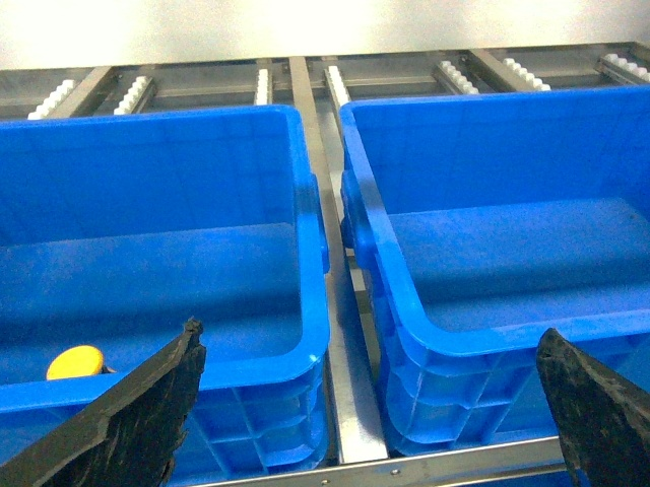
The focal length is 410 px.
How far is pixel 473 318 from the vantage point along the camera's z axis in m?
0.438

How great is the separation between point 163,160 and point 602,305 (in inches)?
20.03

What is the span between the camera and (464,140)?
0.483 m

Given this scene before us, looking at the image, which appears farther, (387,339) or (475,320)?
(475,320)

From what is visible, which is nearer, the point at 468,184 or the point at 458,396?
the point at 458,396

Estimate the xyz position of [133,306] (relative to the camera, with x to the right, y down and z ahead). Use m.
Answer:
(-0.219, 0.056, 0.449)

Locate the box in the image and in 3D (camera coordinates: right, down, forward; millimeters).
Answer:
[305,203], at (-21, -40, 314)

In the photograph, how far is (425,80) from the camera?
40.02 inches

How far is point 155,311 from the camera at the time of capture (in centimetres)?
44.3

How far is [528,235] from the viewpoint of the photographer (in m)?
0.524

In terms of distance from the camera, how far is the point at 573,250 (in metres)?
0.506

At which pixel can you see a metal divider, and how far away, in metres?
[341,335], 0.397 metres

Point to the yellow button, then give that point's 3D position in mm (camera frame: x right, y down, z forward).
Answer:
(76, 362), at (-191, 80, 304)

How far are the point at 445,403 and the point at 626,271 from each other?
356 mm

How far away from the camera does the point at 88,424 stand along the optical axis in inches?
2.66

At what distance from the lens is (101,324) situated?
1.425ft

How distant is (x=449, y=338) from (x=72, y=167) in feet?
1.435

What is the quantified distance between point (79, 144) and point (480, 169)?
46.1 centimetres

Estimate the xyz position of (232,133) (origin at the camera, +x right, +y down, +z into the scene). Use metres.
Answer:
(-0.108, -0.130, 0.435)
